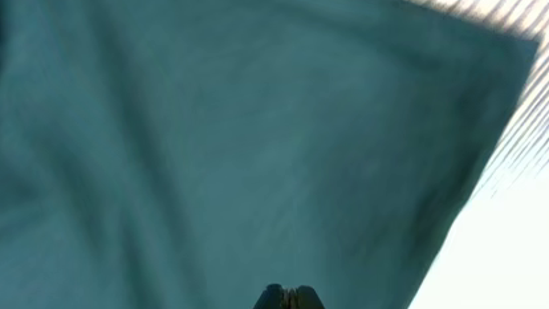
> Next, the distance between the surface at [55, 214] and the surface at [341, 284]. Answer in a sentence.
My estimate is 14.3 cm.
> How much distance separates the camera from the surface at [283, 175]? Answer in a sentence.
The depth is 18.7 cm.
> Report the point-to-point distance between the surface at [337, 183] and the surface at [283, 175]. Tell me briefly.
2.4 cm
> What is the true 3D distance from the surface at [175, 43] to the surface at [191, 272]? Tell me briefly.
10.5 cm
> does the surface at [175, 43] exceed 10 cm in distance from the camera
Yes
